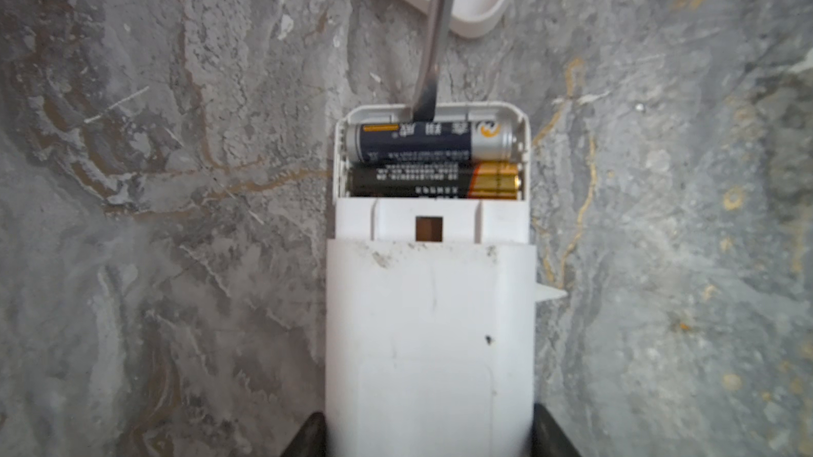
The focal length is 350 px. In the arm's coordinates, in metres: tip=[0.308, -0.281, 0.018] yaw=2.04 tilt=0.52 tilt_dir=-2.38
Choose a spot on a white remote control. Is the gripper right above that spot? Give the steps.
White remote control: at (430, 340)
Where the gripper would land: (421, 431)
Offset right in the picture ≈ 0.004 m
Offset up in the picture ≈ 0.026 m
Picture right, in the arm's axes = (cos(yaw), sin(yaw)) = (cos(2.04), sin(2.04)) = (-0.452, 0.892)
Picture up, in the arm's axes = (-sin(yaw), cos(yaw)) = (-0.892, -0.452)
Move = offset right * picture right + offset up * picture up = 0.004 * (-0.452, 0.892) + 0.026 * (-0.892, -0.452) = (-0.025, -0.008) m
New position = tip + move = (0.308, -0.281) + (-0.025, -0.008) = (0.283, -0.289) m
Distance to move = sqrt((-0.025)^2 + (-0.008)^2) = 0.026 m
Lined up (within 0.02 m)? 0.026 >= 0.02, so no
